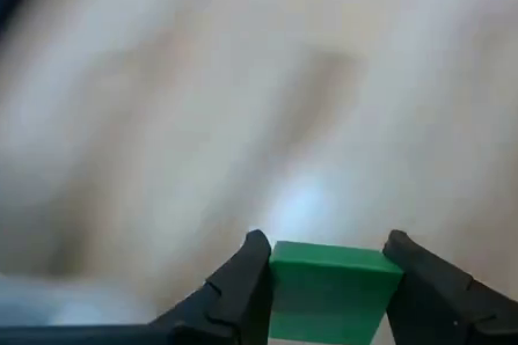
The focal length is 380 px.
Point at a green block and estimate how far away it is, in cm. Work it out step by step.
Position in the image: (336, 281)
Edge pixels: (275, 289), (388, 300)
Apparent size = √((388 - 275)² + (300 - 289)²) = 114 px
True size ≈ 2.8 cm
Depth = focal length × true size / apparent size = 380 × 2.8 / 114 = 9.3 cm
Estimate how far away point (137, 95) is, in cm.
23.7
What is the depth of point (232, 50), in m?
0.23
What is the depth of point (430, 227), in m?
0.20
